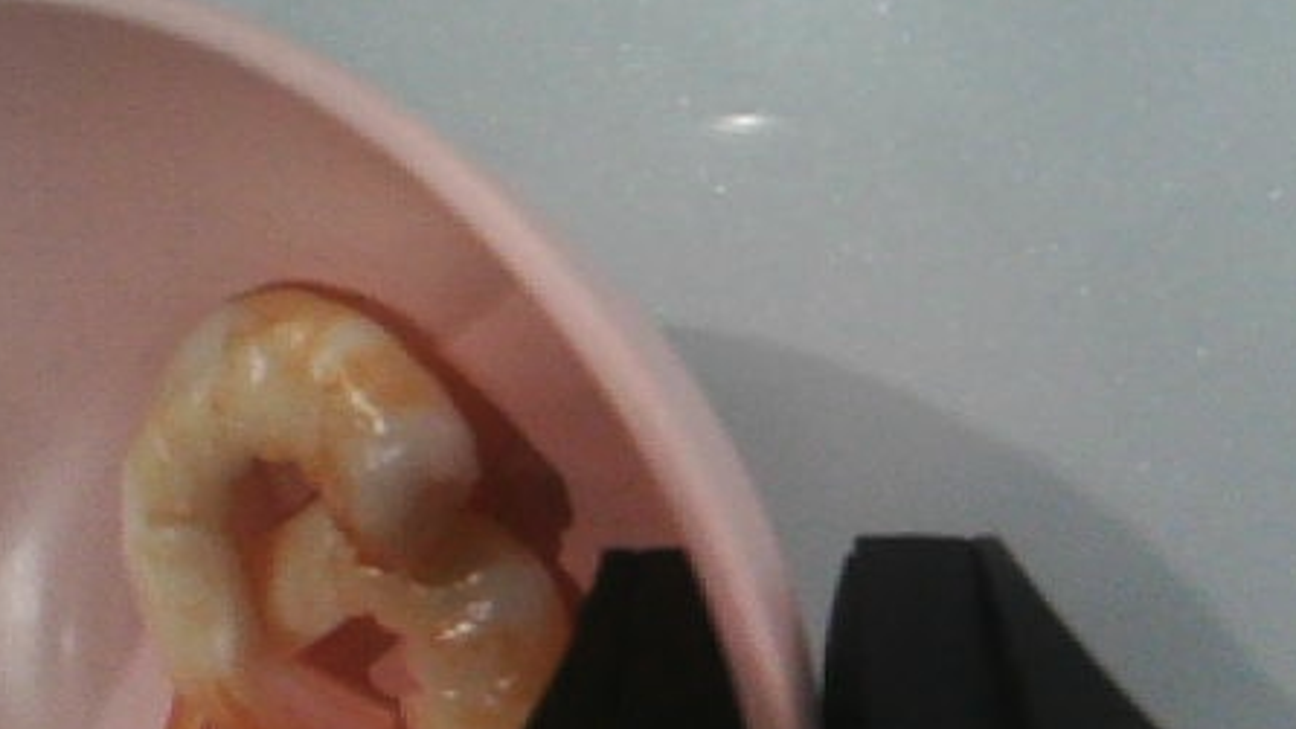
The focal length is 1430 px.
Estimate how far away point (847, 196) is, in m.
0.157
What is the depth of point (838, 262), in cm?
15.8
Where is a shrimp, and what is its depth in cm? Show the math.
Location: (361, 640)
Edges: (135, 589), (556, 584)
Size in pixels = √((556 - 135)² + (589 - 584)²) = 421 px
Real size ≈ 4.6 cm
Depth = focal length · real size / size in pixels = 1430 · 4.6 / 421 = 15.6 cm
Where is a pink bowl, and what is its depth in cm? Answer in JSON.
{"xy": [91, 155], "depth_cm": 13.4}
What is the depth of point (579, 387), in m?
0.142
